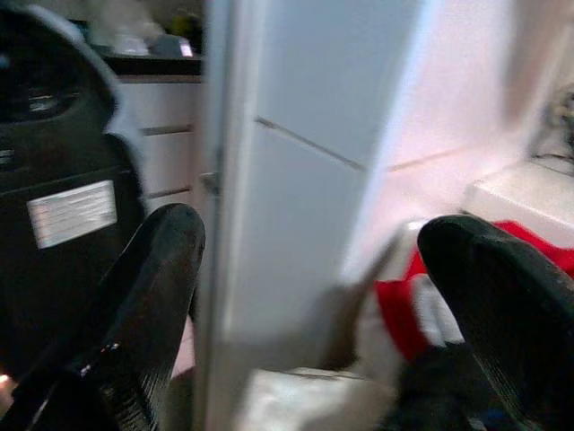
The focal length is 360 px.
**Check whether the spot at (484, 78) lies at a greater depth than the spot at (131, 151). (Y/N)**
N

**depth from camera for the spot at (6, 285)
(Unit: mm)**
306 millimetres

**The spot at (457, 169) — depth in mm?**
332 millimetres

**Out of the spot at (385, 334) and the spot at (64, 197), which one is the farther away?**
The spot at (64, 197)

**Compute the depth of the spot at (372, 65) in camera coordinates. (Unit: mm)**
215 millimetres

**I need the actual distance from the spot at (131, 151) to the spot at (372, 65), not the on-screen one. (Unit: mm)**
234 millimetres

